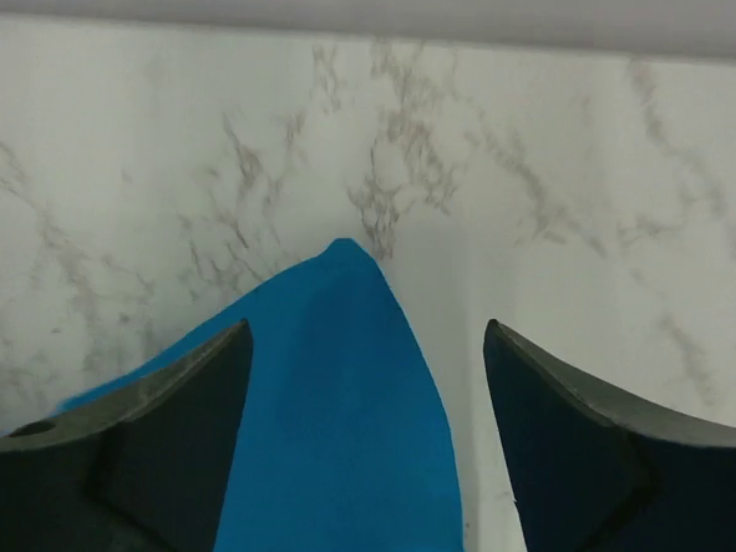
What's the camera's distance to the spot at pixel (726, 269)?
Approximately 32.1 cm.
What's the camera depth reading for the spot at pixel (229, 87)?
Close to 29.6 cm.
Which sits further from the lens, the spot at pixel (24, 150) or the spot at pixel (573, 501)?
That's the spot at pixel (24, 150).
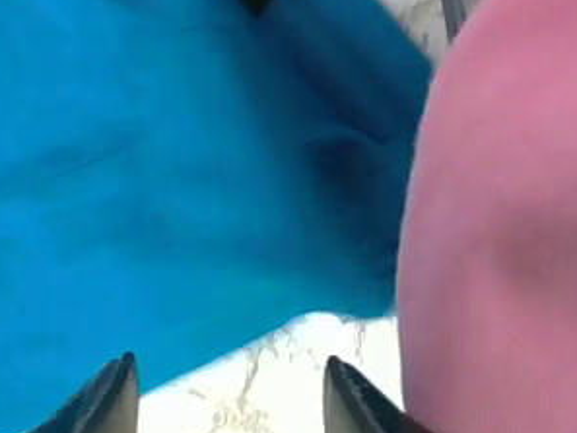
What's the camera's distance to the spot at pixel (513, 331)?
Approximately 14.0 cm.
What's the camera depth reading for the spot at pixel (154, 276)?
Close to 22.8 cm.
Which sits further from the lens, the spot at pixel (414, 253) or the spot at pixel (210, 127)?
That's the spot at pixel (210, 127).
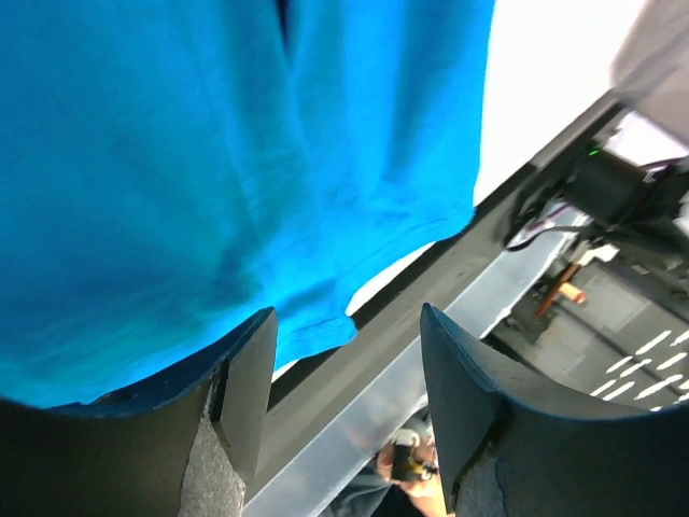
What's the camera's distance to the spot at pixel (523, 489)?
Approximately 6.3 cm.
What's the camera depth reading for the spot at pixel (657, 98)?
Close to 32.6 cm.
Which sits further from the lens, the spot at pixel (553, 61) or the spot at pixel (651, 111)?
That's the spot at pixel (651, 111).
